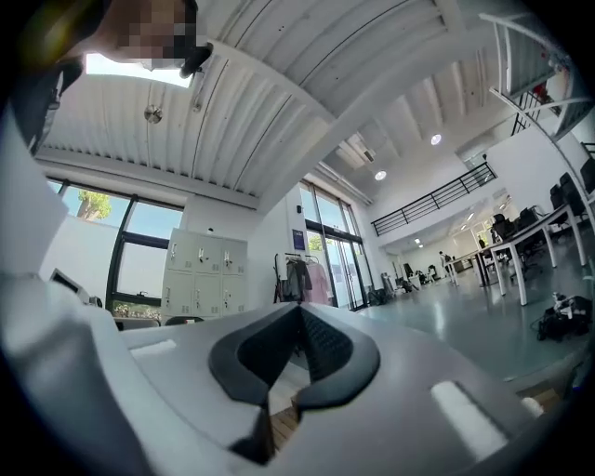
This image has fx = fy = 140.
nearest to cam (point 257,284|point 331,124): point 331,124
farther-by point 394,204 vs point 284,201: 2.52 metres
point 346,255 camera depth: 4.60 metres
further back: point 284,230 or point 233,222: point 284,230
